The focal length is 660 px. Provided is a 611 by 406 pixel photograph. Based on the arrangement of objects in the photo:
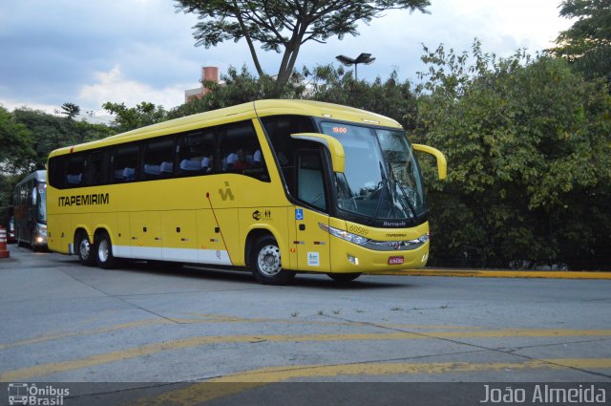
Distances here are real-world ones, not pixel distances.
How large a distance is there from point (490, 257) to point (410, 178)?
21.9ft

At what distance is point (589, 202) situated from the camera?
59.3ft

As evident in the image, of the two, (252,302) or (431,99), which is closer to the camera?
(252,302)

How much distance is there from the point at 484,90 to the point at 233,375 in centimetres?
1497

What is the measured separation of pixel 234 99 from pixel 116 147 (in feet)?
38.2

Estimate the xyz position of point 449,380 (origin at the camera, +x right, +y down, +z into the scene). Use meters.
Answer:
(1.13, 1.40, 5.23)

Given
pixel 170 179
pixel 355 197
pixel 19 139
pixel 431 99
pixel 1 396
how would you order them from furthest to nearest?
1. pixel 19 139
2. pixel 431 99
3. pixel 170 179
4. pixel 355 197
5. pixel 1 396

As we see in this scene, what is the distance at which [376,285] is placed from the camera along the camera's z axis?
1388 centimetres

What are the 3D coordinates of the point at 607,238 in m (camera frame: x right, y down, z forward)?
(8.26, 0.97, 18.12)

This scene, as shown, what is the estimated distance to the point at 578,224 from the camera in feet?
58.6

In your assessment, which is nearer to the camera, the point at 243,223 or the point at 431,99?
the point at 243,223

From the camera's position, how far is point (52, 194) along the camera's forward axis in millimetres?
21172

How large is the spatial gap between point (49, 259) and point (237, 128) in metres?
12.6

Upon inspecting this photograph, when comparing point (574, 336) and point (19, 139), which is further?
point (19, 139)

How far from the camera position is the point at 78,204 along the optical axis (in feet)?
64.8

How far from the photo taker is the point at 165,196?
52.6 feet

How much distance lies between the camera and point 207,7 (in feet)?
95.7

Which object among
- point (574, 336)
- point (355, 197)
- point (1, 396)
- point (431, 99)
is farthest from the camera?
point (431, 99)

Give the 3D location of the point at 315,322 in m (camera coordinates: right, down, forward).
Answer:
(0.12, 1.45, 8.06)

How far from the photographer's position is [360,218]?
39.5 feet

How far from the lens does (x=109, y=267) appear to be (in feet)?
60.8

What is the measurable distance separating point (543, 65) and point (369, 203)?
9321 millimetres

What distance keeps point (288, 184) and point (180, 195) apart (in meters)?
3.81
